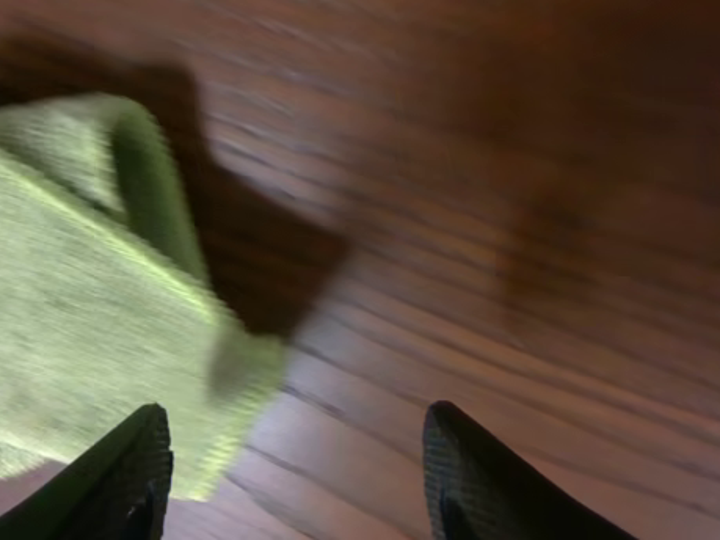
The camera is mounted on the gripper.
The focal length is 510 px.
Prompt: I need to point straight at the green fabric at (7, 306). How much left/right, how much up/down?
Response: Shift it 0.067 meters to the left and 0.010 meters up.

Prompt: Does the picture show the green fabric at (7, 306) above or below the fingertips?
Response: The green fabric at (7, 306) appears above the fingertips in the picture.

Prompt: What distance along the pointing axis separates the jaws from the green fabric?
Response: 0.032 meters from the fingertips.

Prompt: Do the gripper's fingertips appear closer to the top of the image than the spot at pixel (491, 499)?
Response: Yes.

